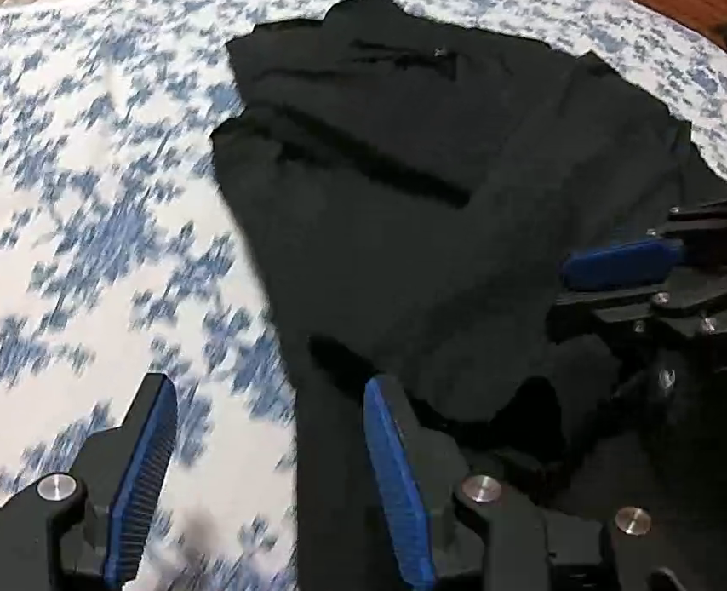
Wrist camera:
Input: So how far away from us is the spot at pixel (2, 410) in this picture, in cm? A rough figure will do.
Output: ~16 centimeters
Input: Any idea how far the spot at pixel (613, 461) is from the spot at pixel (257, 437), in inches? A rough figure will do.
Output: ~6 inches
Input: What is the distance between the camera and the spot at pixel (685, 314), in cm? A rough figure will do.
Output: ~16 centimeters
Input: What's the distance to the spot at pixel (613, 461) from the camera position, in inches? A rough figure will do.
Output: ~7 inches
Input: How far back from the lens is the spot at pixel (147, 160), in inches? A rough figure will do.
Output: ~12 inches
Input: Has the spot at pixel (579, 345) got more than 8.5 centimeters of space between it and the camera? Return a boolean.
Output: true
